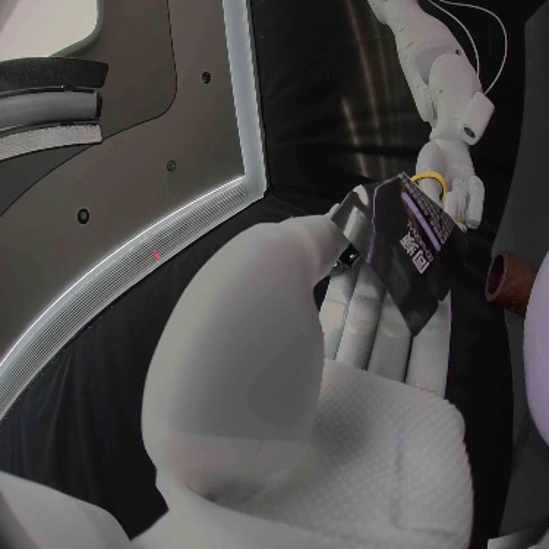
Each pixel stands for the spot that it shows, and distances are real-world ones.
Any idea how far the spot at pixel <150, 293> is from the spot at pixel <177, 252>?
13.5in
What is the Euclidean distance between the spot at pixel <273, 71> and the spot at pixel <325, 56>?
17.1in
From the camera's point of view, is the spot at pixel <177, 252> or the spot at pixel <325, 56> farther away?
The spot at pixel <177, 252>
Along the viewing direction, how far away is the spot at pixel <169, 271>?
46.9in
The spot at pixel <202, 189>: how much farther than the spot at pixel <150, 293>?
11.4in
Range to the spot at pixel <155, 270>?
48.0in
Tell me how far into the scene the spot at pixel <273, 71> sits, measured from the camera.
46.2in
